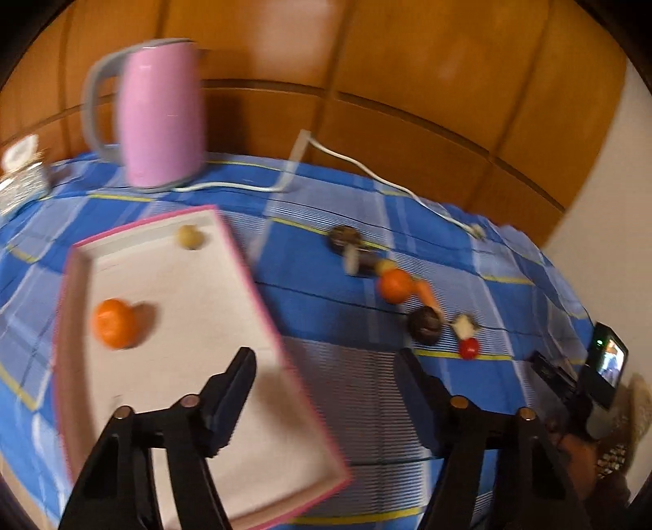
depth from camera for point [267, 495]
12.1 cm.
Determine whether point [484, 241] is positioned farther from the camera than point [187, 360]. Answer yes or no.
Yes.
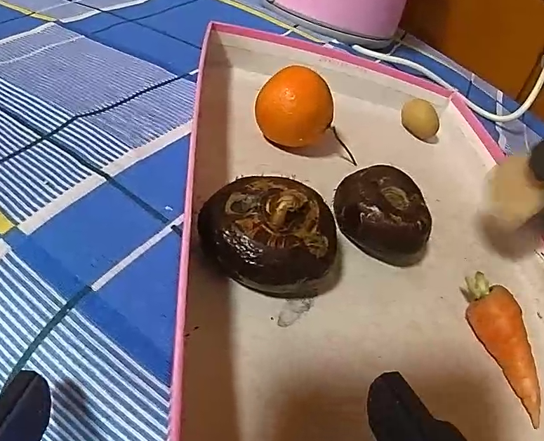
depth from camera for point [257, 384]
12.5 cm.
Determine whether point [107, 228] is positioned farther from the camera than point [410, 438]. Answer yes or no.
Yes.
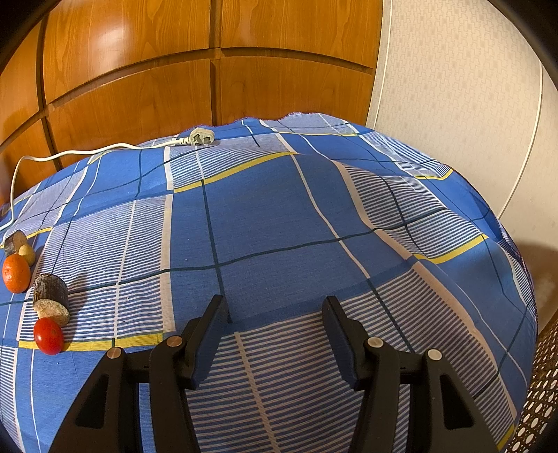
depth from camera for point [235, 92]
34.2 cm.
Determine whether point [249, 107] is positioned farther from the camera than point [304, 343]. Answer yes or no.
Yes.
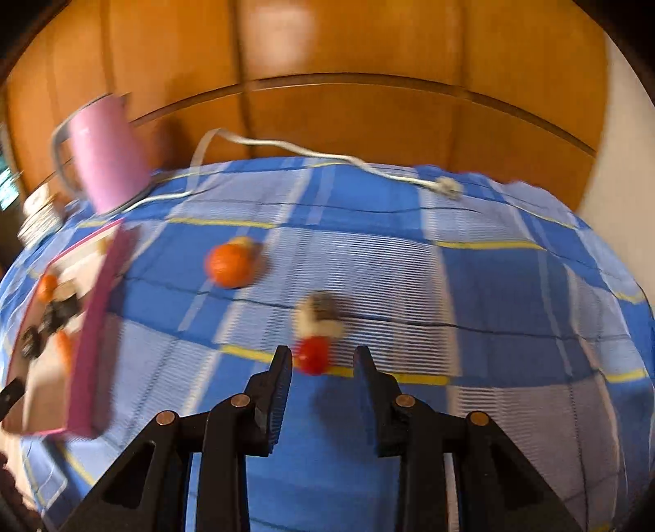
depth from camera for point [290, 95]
35.1 cm.
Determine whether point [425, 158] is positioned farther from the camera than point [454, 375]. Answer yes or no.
Yes.
